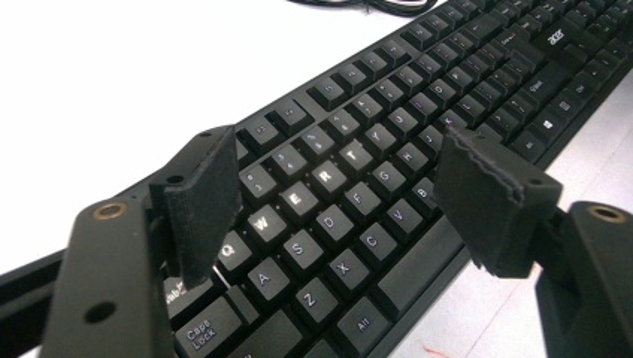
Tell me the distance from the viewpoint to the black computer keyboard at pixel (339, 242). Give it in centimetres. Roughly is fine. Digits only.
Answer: 14
